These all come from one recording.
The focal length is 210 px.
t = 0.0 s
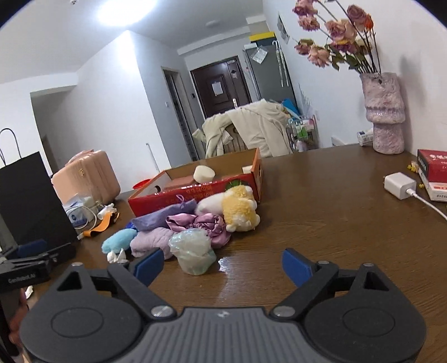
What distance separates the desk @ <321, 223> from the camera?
0.30 m
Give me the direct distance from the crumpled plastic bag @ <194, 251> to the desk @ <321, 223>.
0.20 m
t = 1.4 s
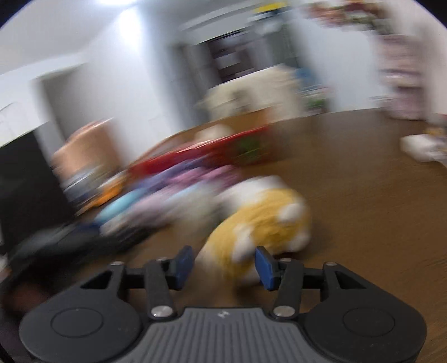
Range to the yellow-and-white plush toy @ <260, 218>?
0.15 m
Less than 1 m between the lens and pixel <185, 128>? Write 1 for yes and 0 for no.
0
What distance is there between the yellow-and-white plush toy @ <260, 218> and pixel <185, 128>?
3.16 m
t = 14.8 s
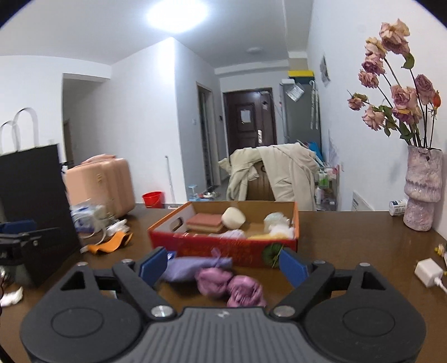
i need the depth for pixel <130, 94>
2.77 m
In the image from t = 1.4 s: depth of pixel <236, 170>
0.39 m
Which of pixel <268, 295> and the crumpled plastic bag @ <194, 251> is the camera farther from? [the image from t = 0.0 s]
The crumpled plastic bag @ <194, 251>
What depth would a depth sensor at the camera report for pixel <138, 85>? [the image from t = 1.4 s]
2.48 m
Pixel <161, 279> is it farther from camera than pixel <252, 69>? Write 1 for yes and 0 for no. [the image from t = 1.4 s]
0
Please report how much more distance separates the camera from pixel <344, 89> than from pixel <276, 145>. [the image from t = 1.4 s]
0.66 m
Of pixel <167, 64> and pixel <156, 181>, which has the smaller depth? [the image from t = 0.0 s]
Pixel <156, 181>
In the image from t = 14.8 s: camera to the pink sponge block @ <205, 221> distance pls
0.57 m
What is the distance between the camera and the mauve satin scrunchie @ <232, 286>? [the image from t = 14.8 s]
0.30 m
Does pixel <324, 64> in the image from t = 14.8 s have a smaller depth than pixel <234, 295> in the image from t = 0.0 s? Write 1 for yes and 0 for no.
0
